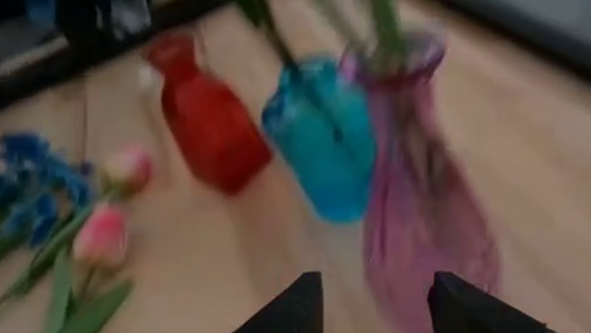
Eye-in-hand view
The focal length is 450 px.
Along the direction of approach, how far does the purple vase at column 424, row 226 lie ahead of the tips? (Unit: cm)
Answer:
7.5
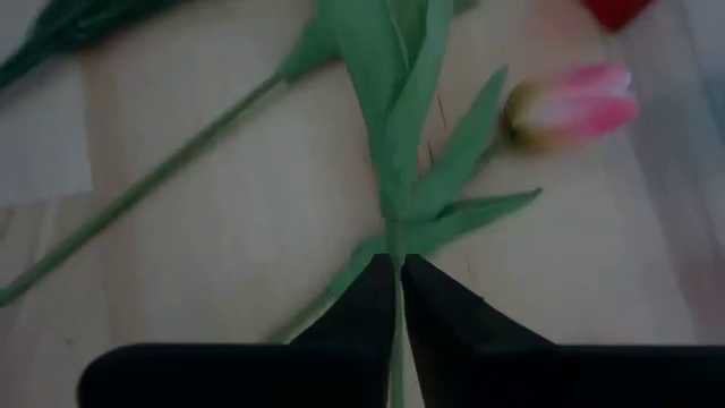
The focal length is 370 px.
Along the direction of approach, how far does the green stem at column 399, row 215 lie ahead of the tips? (Unit: cm)
Answer:
5.1
